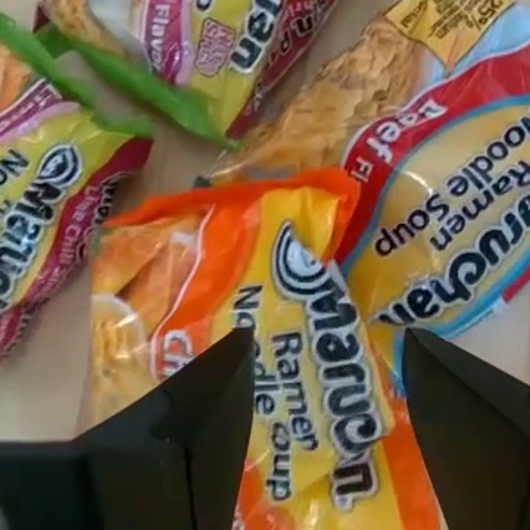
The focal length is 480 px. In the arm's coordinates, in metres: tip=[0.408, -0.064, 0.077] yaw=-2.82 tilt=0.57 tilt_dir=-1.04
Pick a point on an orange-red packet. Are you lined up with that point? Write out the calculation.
Orange-red packet: at (295, 339)
Spot straight below the gripper: (331, 354)
Gap right in the image ≈ -0.010 m
Gap up in the image ≈ 0.003 m
Image right, in the arm's axes = (cos(yaw), sin(yaw)) = (cos(-2.82), sin(-2.82)) = (-0.949, -0.316)
Image up, in the arm's axes = (-sin(yaw), cos(yaw)) = (0.316, -0.949)
Move = gap right * image right + gap up * image up = -0.010 * (-0.949, -0.316) + 0.003 * (0.316, -0.949) = (0.010, 0.000) m
Goal = tip + move = (0.408, -0.064) + (0.010, 0.000) = (0.418, -0.064) m
Length of the move = sqrt(0.010^2 + 0.000^2) = 0.010 m
Lined up (within 0.02 m)? 0.010 < 0.02, so yes
